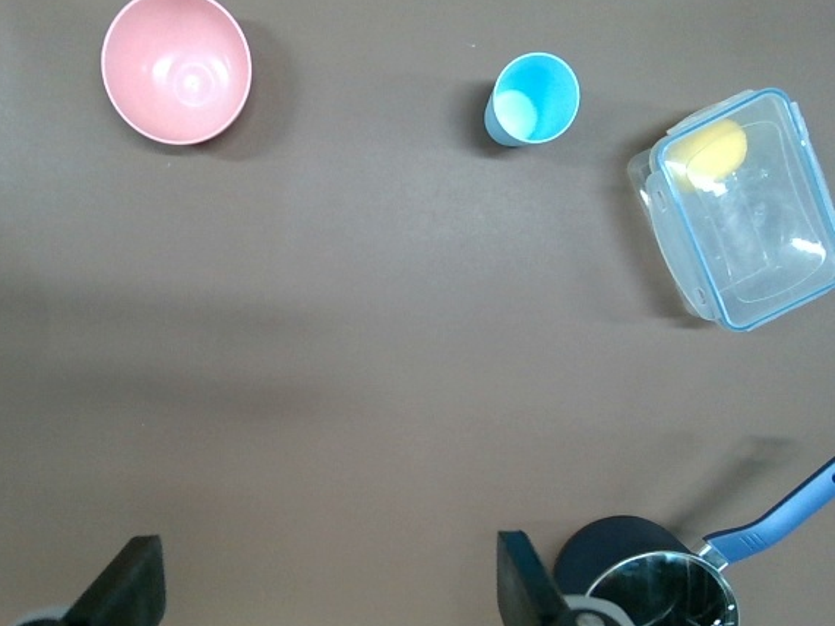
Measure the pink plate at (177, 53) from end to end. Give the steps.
Real span ≈ 13.8 cm
Edge pixels: (124, 118), (229, 14)
Span in the image = sqrt((229 - 124)^2 + (118 - 14)^2) = 148 px
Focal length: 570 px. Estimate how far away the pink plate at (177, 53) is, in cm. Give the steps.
Depth = focal length * real span / span in the image = 570 * 13.8 / 148 = 53.1 cm
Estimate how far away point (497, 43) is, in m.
0.564
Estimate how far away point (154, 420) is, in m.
0.613
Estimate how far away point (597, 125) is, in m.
0.579
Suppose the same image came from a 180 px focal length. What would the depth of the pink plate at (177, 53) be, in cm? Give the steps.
Depth = focal length * real span / span in the image = 180 * 13.8 / 148 = 16.8 cm
